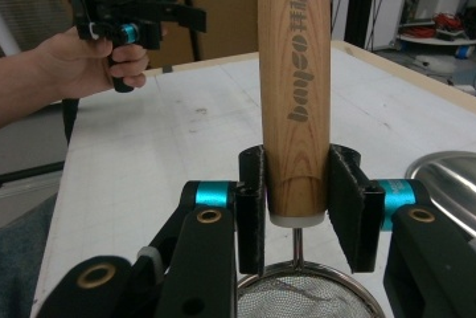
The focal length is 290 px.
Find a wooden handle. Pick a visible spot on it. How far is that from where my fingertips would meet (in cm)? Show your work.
Where the fingertips would meet: at (289, 175), depth ≈ 11.2 cm
Wooden handle: at (292, 19), depth ≈ 8.9 cm
Forward = object depth − fingertip depth = 8.9 − 11.2 = -2.3 cm
Right of the fingertips ≈ -0.1 cm
Down from the fingertips ≈ -5.0 cm
Distance = √(forward² + right² + down²) = √((-2.3)² + (-0.1)² + (-5.0)²) = 5.5 cm
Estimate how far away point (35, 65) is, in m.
0.31
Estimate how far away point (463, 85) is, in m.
2.09
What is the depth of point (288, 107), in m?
0.09
